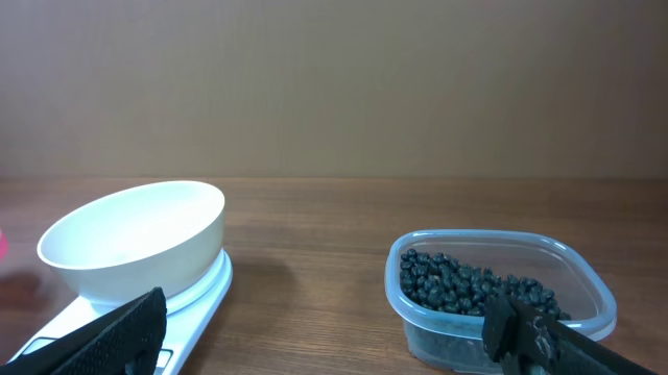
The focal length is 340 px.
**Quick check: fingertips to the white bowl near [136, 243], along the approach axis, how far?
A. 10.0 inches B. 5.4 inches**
A.

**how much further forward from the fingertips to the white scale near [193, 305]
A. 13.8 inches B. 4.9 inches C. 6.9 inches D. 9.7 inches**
C.

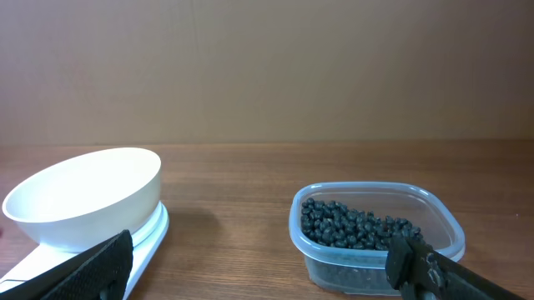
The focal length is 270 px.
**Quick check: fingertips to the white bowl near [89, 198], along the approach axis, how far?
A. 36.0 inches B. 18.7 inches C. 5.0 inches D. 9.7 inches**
D.

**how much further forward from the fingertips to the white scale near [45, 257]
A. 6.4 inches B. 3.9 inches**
A.

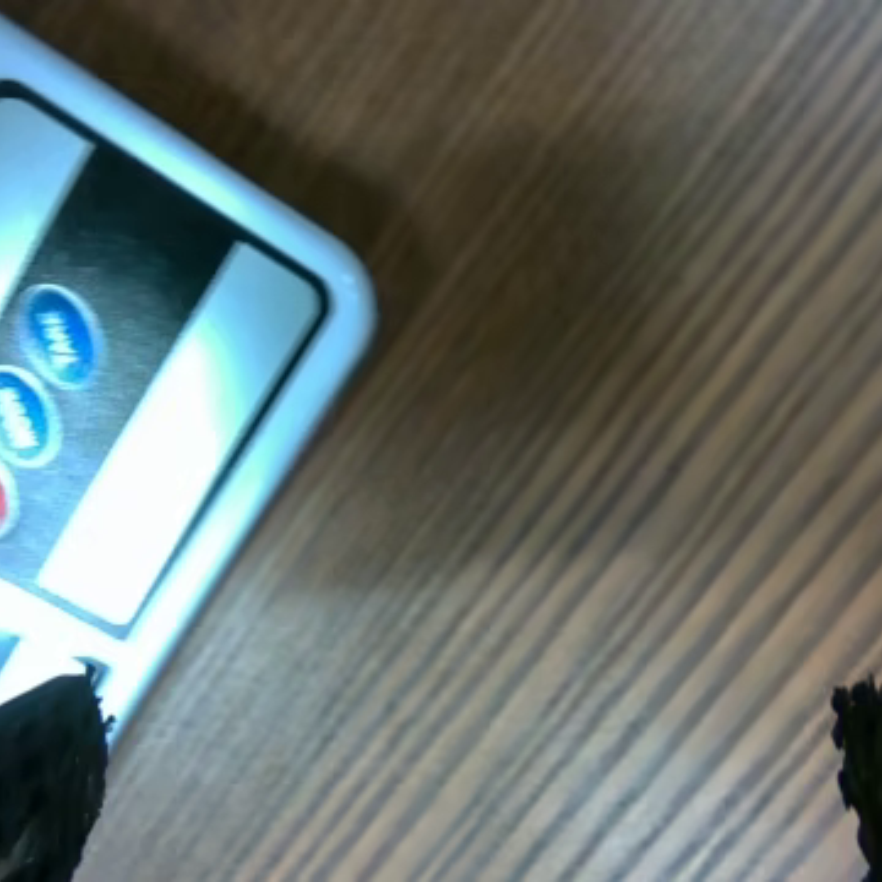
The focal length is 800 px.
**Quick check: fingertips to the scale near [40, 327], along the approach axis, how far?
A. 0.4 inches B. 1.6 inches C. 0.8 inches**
B.

